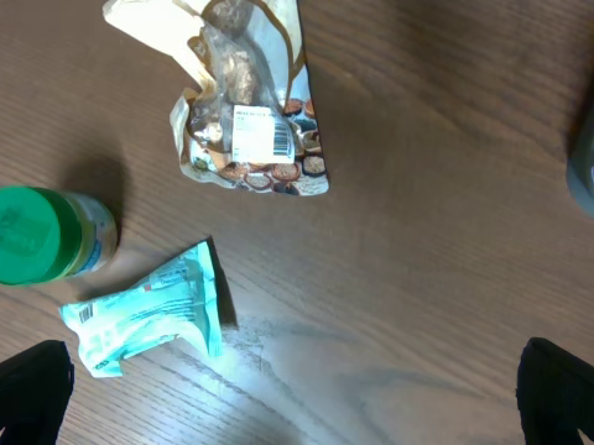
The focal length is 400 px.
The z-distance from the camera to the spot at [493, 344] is 13 in.
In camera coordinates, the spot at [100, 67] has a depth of 13 in.
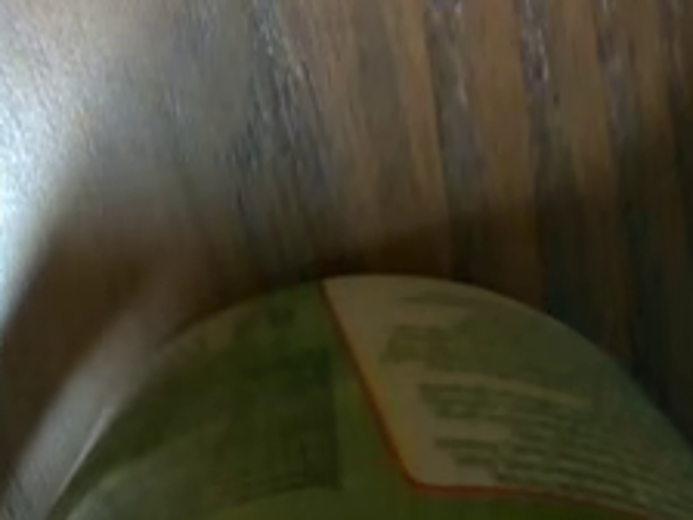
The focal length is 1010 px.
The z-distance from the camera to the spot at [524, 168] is 4 in.
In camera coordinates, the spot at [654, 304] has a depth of 4 in.
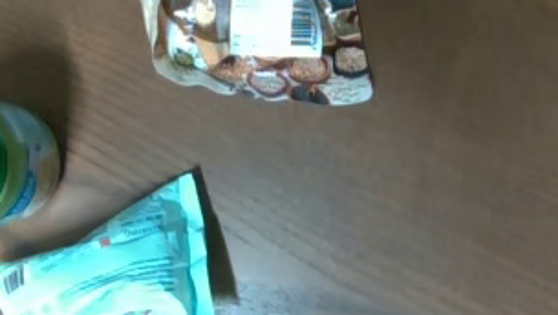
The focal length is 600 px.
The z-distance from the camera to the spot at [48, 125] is 13 in.
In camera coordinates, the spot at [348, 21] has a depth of 12 in.
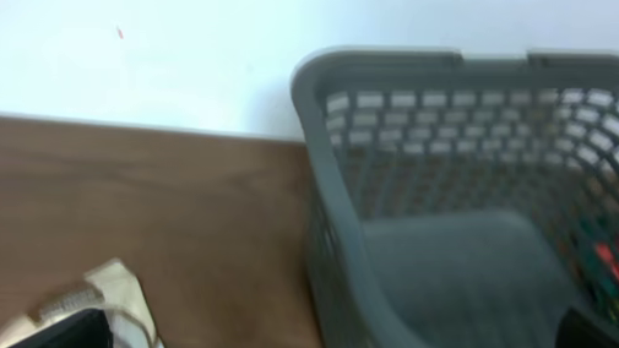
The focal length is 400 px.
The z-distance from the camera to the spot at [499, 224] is 23 in.
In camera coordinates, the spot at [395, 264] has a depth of 21 in.
